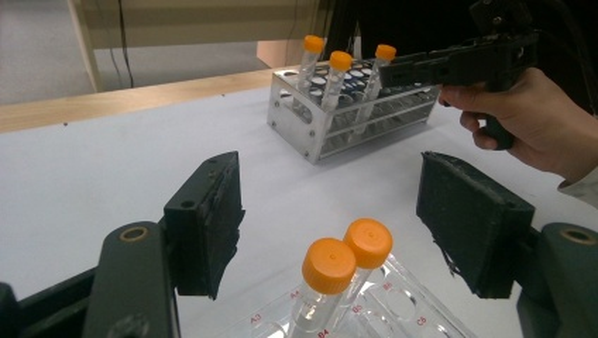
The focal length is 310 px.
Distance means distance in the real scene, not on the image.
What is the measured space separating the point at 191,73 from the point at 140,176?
1.92 meters

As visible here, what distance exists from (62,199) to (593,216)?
58.0 cm

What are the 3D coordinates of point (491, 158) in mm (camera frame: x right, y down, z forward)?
(280, -16, 442)

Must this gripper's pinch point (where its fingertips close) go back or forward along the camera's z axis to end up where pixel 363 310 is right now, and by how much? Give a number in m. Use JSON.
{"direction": "forward", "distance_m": 0.050}

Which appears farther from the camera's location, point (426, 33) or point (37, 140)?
point (426, 33)

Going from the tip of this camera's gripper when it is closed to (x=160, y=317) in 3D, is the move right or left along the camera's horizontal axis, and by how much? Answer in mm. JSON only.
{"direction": "left", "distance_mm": 31}

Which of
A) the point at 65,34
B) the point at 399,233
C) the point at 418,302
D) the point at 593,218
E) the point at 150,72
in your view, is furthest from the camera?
the point at 65,34

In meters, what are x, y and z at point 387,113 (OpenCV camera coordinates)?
(0.116, -0.073, 0.400)

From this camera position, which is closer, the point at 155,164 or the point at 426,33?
the point at 155,164

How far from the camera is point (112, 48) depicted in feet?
4.36

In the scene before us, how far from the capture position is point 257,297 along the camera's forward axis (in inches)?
9.12

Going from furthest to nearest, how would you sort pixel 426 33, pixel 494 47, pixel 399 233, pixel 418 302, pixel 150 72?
pixel 150 72
pixel 426 33
pixel 399 233
pixel 494 47
pixel 418 302

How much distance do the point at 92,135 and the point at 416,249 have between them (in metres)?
0.37

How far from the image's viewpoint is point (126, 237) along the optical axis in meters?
0.07

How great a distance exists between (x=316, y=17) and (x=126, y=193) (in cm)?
172.6

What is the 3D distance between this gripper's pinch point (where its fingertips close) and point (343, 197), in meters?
0.22

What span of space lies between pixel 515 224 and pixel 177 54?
8.250 ft

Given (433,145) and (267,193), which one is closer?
(267,193)

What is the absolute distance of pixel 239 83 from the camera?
0.54 meters

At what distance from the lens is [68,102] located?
419mm

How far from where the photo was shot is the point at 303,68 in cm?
34.3

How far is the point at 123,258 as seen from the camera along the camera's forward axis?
6.2cm

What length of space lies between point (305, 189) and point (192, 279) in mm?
258

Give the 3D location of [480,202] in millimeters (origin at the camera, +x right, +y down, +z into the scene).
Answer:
(46, 8, 77)

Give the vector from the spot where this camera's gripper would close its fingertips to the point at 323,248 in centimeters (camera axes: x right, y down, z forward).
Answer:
(0.1, 2.5, 1.3)

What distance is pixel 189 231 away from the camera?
72 millimetres

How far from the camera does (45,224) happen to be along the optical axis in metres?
0.25
